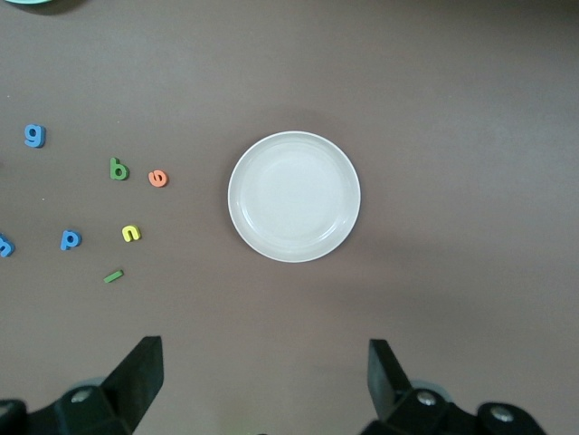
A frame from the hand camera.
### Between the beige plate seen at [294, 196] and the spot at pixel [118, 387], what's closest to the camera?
the spot at pixel [118, 387]

